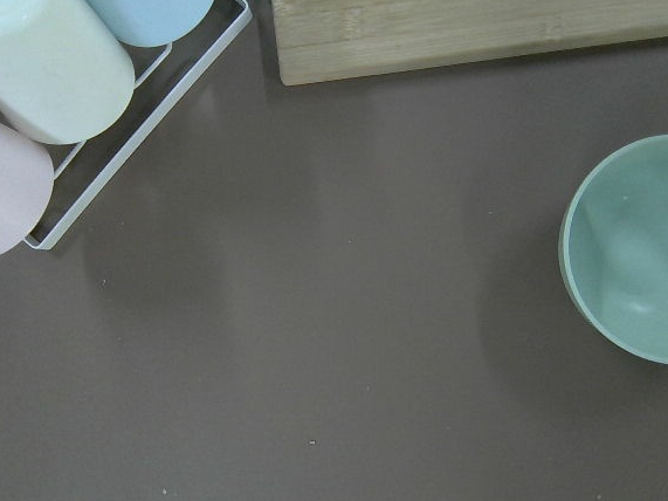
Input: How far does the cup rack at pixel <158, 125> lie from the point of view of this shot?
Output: 0.394 meters
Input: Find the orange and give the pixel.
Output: not visible
